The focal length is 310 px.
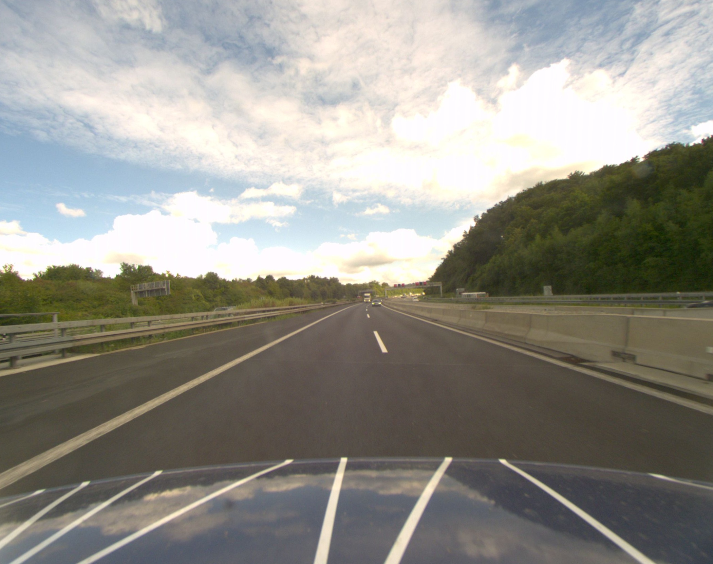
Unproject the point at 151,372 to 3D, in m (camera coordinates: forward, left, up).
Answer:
(7.27, 5.07, -2.25)

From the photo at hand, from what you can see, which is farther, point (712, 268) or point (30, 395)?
point (712, 268)

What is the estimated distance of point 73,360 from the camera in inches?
351

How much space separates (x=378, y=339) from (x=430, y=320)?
10.5 meters

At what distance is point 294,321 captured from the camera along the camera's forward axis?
24016 millimetres

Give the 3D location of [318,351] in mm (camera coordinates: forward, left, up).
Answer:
(9901, 1289, -2285)

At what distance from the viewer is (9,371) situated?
24.6 ft

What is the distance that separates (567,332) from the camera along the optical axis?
26.3ft

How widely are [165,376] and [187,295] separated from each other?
7573 centimetres

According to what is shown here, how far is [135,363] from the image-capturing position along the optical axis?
840 centimetres

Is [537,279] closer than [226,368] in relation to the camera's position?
No

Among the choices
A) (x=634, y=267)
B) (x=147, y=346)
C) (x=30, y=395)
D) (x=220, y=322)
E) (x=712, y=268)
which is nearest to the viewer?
(x=30, y=395)

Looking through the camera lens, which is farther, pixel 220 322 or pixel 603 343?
pixel 220 322

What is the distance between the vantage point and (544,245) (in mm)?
71298

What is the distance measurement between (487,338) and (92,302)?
65.0 metres

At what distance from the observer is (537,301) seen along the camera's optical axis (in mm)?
37431

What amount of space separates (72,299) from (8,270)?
29.1 ft

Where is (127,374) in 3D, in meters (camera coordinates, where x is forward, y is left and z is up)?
(7.16, 5.60, -2.26)

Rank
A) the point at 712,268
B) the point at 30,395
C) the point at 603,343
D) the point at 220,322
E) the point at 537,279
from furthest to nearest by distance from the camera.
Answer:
the point at 537,279
the point at 712,268
the point at 220,322
the point at 603,343
the point at 30,395

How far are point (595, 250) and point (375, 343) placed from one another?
57.7 metres

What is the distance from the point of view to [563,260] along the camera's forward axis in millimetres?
61040

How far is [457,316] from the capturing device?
17.3 metres

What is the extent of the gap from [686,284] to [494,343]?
4413cm
